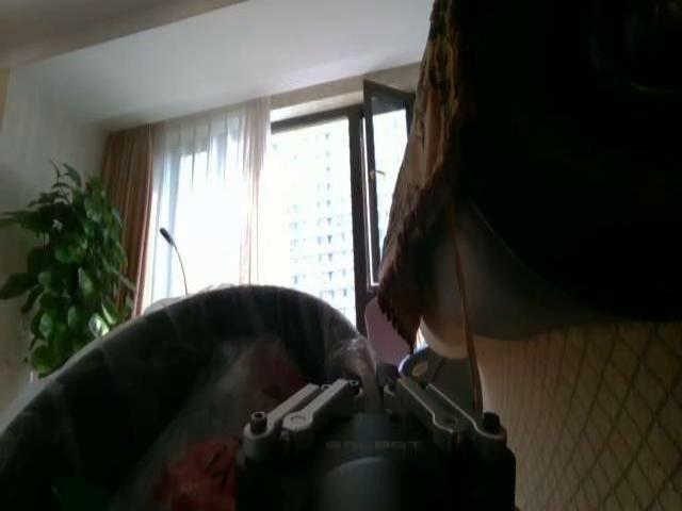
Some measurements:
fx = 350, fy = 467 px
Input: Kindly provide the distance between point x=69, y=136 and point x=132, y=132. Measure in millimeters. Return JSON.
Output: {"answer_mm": 496}
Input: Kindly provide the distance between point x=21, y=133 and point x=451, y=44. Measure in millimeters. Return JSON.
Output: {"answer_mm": 3532}
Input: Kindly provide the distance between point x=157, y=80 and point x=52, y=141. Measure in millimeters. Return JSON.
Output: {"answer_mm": 953}
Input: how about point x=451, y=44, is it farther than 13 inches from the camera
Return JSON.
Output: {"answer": false}
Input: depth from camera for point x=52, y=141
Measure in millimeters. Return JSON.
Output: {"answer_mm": 2836}
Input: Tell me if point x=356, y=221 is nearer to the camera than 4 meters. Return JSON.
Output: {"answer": true}
